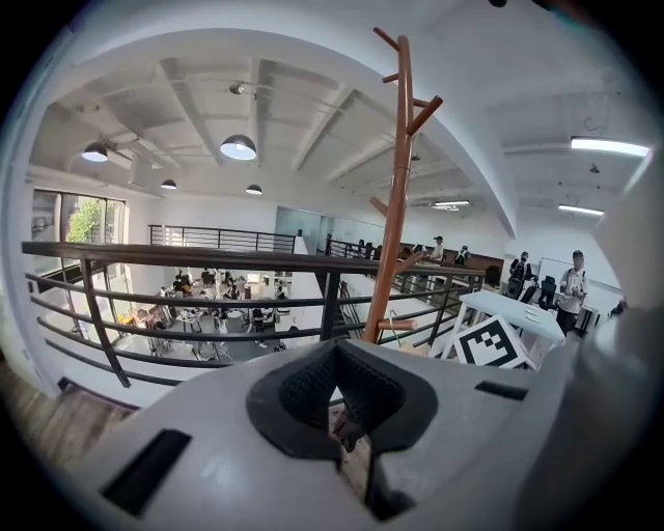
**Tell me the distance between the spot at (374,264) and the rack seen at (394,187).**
2.0 feet

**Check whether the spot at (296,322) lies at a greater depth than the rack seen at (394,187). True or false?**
true

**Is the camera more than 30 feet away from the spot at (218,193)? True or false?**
false

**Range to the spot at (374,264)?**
2.8 feet

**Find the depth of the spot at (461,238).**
15.8 feet

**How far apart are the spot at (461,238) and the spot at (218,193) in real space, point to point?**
29.1 feet

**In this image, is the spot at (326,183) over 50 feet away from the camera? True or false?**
false

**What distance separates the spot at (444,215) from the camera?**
17.4 feet

